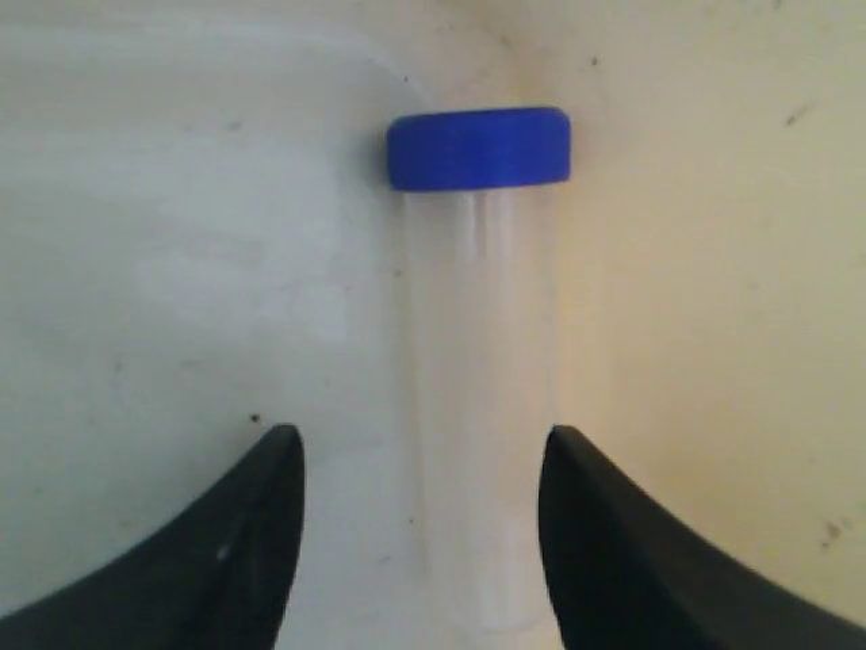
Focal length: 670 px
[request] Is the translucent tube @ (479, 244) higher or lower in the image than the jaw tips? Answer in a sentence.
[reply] In the image, the translucent tube @ (479, 244) appears higher than the jaw tips.
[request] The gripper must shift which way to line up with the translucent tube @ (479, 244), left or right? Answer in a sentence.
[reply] From the hand's current position, the translucent tube @ (479, 244) is to the right.
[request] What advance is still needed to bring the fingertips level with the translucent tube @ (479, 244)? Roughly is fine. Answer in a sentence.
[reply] The remaining forward travel before the fingers are even with the translucent tube @ (479, 244) is 0.02 meters.
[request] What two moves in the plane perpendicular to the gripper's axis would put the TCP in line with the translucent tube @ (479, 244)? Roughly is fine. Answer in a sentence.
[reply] The sideways and vertical offset from the gripper's axis to the translucent tube @ (479, 244) is 0.01 meters right and 0.04 meters up.
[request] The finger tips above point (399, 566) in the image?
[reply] Yes.
